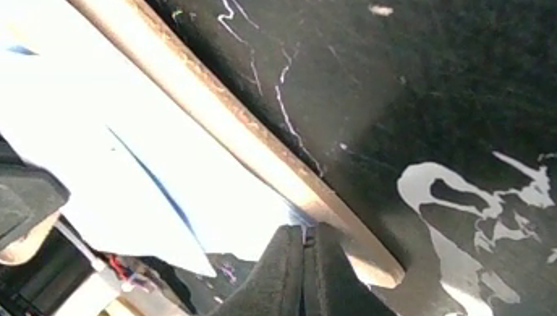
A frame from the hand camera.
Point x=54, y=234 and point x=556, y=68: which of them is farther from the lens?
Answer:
Point x=54, y=234 is further away.
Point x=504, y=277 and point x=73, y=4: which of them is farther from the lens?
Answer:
Point x=73, y=4 is further away.
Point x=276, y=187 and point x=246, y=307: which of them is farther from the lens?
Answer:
Point x=276, y=187 is further away.
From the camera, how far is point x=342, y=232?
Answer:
It's roughly 14.0cm from the lens.
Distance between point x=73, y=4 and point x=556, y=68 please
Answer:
It's about 9.7cm.
